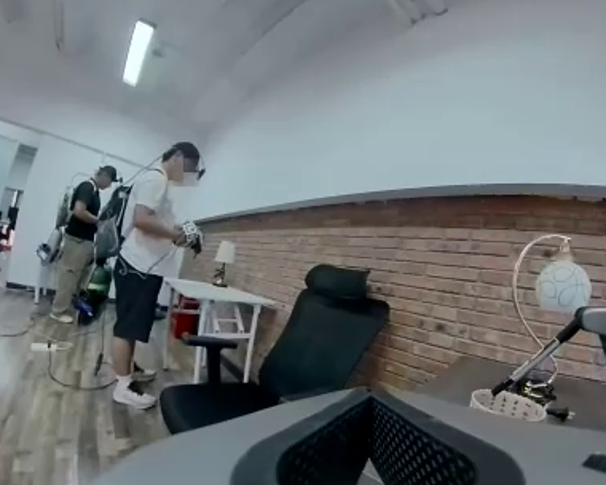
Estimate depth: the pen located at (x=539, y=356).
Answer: Close to 0.163 m.
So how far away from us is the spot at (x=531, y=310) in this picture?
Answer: Looks like 0.608 m.
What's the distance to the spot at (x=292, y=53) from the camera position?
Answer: Its depth is about 2.265 m.
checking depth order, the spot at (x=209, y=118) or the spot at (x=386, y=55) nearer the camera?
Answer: I'd say the spot at (x=386, y=55).
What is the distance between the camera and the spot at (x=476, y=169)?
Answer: It's roughly 0.787 m from the lens.
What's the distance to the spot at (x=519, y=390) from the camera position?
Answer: The spot at (x=519, y=390) sits about 0.342 m away.
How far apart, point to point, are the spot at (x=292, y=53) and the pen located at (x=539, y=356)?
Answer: They're about 3.004 m apart.
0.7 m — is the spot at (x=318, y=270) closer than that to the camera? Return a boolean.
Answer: false
